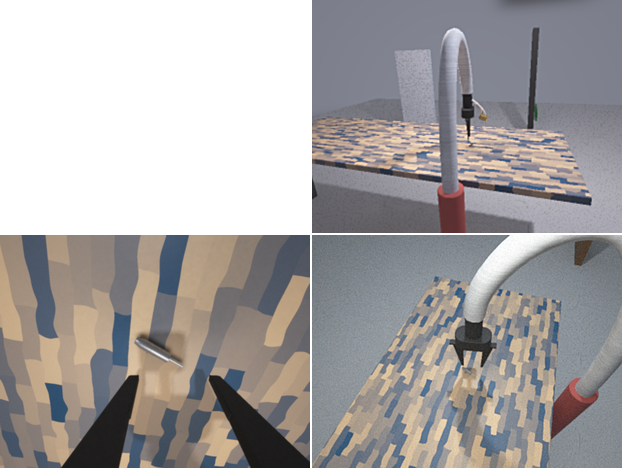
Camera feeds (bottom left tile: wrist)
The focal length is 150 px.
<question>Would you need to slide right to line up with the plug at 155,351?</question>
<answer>no</answer>
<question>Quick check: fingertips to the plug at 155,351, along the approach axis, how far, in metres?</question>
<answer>0.036</answer>
